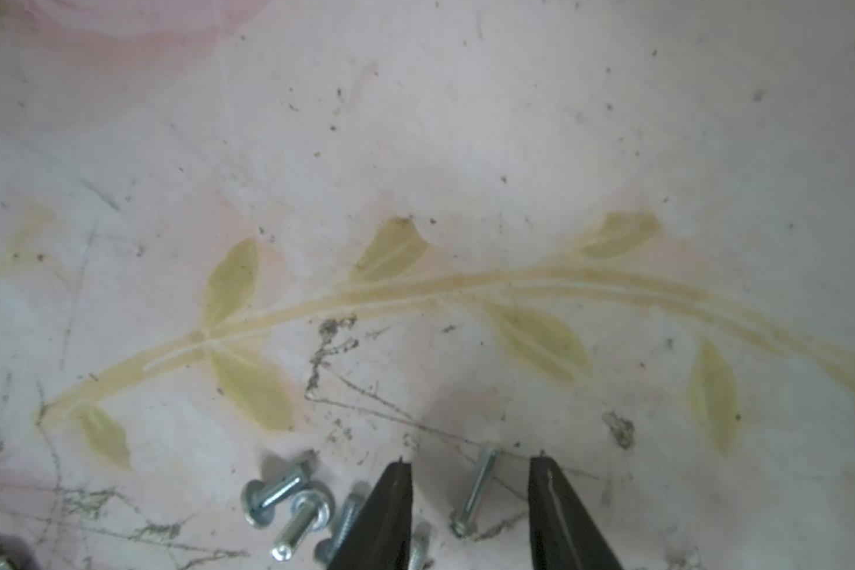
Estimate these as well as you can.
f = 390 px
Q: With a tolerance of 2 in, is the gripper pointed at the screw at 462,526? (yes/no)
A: Yes.
